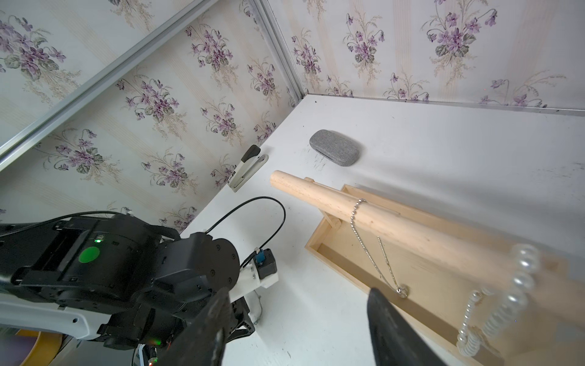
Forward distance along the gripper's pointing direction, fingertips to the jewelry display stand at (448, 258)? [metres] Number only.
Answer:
0.020
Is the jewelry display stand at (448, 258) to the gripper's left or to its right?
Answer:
right
